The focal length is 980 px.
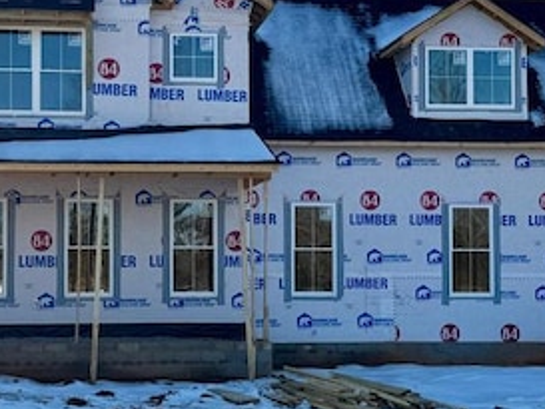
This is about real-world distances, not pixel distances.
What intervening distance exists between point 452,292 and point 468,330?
0.75 meters

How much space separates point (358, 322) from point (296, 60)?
17.6ft

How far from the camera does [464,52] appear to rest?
18.7 m

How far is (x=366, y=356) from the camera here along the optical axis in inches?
691

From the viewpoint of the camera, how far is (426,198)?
59.4 ft

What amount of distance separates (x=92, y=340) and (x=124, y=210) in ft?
9.90

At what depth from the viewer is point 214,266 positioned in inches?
687

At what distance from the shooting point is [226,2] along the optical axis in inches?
707

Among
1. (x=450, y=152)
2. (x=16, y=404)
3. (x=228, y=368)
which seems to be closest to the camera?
(x=16, y=404)

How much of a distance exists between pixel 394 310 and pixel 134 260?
4.79 meters

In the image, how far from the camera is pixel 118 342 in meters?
15.1

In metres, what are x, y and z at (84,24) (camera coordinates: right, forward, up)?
(-3.28, 16.96, 3.14)

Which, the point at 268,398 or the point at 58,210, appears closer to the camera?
the point at 268,398

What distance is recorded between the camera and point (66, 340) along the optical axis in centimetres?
1505

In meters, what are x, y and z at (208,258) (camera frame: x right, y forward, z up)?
(-1.15, 17.44, -0.96)

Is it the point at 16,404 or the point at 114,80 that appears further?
the point at 114,80

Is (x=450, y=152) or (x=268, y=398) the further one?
(x=450, y=152)

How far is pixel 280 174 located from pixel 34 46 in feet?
16.1

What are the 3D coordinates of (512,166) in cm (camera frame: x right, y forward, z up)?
(442, 1842, 70)

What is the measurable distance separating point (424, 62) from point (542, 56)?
3.07 metres

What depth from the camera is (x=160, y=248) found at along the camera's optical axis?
56.5 ft

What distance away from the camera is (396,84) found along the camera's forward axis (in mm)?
19226

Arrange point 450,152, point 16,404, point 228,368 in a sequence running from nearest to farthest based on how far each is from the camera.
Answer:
point 16,404 → point 228,368 → point 450,152
